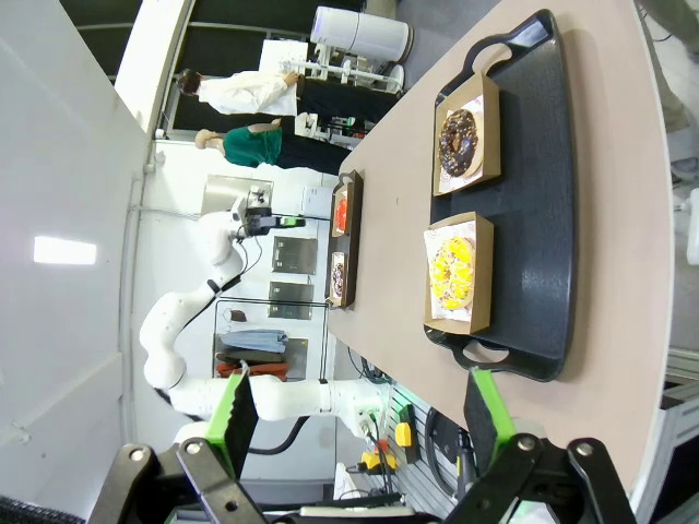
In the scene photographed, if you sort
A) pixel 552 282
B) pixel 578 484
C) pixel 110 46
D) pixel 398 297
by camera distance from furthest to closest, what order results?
pixel 110 46 → pixel 398 297 → pixel 552 282 → pixel 578 484

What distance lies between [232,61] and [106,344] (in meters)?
3.556

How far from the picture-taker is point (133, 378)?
3911 millimetres

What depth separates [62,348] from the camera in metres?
2.381

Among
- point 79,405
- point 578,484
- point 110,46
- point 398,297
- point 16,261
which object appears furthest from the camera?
point 110,46

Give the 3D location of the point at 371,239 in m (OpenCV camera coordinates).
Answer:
(0.040, -0.075, 0.934)

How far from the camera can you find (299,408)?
108.9 centimetres

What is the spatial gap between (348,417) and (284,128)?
254.2cm

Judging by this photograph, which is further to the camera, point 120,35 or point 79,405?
point 120,35

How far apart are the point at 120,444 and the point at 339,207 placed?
400.0cm

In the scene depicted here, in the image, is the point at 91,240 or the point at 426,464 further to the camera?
the point at 91,240

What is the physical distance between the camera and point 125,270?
3760mm

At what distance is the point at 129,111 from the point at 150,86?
1.930 feet

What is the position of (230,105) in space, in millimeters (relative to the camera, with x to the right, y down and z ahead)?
(-789, -1056, 2291)

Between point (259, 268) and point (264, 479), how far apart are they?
2.546 meters

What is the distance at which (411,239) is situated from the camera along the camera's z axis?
28.02 inches

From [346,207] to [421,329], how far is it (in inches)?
20.30

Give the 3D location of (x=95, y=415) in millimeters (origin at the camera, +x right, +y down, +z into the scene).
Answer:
(-2369, 1318, 2910)

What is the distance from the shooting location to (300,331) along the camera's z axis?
455.4 cm

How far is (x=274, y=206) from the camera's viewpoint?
4.516 m

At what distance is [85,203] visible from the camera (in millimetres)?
2690

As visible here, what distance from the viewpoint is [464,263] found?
45.8 centimetres

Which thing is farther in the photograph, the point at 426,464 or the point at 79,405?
the point at 79,405
